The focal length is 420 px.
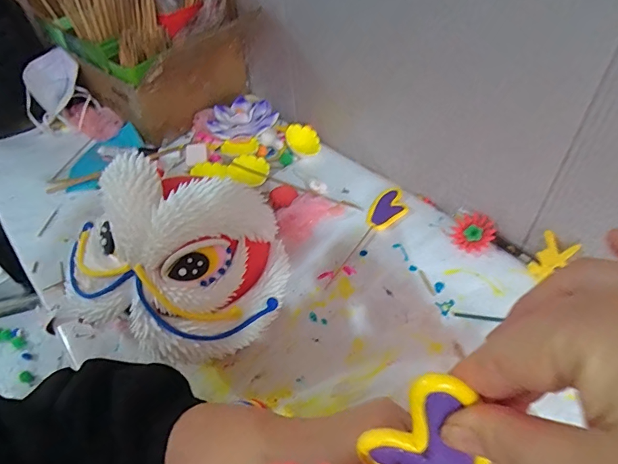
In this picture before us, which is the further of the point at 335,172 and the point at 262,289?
the point at 335,172

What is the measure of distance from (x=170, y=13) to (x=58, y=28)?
0.18m

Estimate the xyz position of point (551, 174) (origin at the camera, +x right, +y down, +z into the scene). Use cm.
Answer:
(23.6, -5.6, 40.5)

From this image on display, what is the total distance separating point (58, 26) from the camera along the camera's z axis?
25.16 inches

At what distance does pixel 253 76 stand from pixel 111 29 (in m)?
0.23

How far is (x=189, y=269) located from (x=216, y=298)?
37 mm

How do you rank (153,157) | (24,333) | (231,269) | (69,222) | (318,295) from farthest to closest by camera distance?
1. (24,333)
2. (153,157)
3. (69,222)
4. (318,295)
5. (231,269)

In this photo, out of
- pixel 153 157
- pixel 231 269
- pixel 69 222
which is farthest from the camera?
pixel 153 157

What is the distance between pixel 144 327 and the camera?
36.9cm

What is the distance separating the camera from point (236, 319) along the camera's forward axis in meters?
0.38

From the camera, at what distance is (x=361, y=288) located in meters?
0.47

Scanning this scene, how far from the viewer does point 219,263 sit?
0.38 meters

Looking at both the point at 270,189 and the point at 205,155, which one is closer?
the point at 270,189

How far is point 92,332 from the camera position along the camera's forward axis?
1.452 ft

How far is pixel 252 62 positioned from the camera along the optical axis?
0.69 meters

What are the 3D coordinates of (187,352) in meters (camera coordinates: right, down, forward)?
(-0.107, 0.106, 0.368)

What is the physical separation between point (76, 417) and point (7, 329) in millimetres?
661

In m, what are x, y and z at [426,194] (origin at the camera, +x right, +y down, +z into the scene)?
(0.157, -0.050, 0.556)

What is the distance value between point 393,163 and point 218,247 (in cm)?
30.0

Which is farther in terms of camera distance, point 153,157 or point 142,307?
point 153,157

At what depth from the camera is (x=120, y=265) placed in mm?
378

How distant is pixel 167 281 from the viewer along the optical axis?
374 mm

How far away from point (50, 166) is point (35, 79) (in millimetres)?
134
